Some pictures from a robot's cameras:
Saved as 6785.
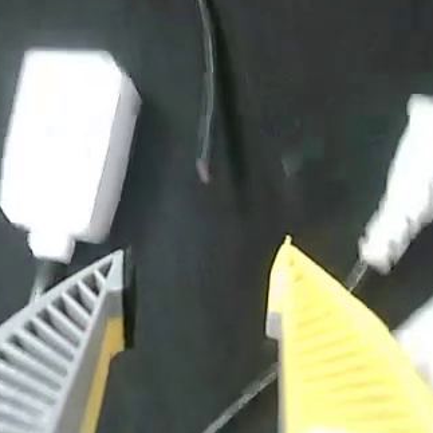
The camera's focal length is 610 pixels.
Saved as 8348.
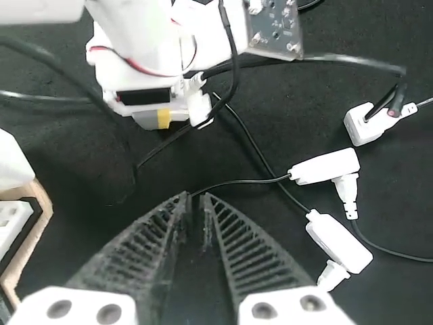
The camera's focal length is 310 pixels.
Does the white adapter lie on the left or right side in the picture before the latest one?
left
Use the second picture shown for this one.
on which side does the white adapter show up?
right
